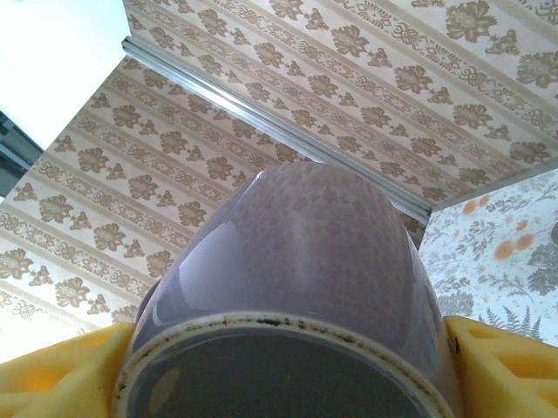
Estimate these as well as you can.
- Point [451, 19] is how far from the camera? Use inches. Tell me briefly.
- Point [451, 19] appears at a camera distance of 19.7 inches.
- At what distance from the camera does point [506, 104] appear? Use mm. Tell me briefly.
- The z-distance from the camera to point [506, 104] is 584 millimetres.
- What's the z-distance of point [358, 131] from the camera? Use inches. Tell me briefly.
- Point [358, 131] sits 32.6 inches from the camera.
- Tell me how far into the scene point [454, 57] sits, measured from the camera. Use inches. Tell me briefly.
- The z-distance from the camera to point [454, 57] is 21.7 inches.
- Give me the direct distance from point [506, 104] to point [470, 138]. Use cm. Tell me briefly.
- As the crow flies, point [506, 104] to point [470, 138] is 11.1 centimetres.
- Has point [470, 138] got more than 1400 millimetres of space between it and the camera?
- no
